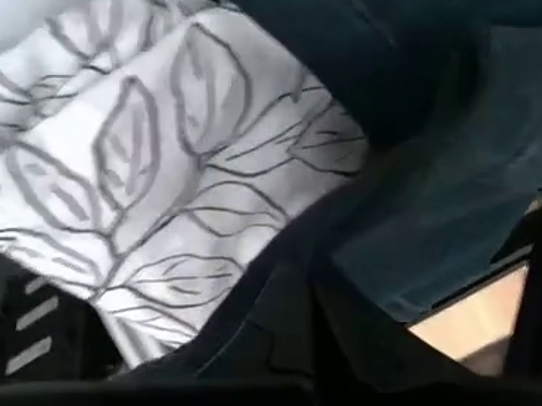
Please verify whether the lens is less than 6 centimetres from point (x=155, y=394). True or false? -> True
From the camera, how far is point (x=495, y=405)? Answer in cm. -> 3.5 centimetres or so.
Along the viewing direction, how far away is point (x=318, y=16)? Answer in cm. -> I'd estimate 16.6 centimetres.
Work out how far point (x=21, y=119) is from the camera's viewpoint. Answer in cm. -> Its depth is about 16.4 centimetres.
Tell me whether point (x=460, y=315) is closer to the camera than point (x=124, y=225). True or false? -> False
please estimate depth for point (x=74, y=161)
Answer in cm. -> About 16.5 centimetres from the camera.
I'm wondering how far point (x=460, y=315) is from point (x=21, y=119). Answer in cm. -> Roughly 32.4 centimetres in a straight line.
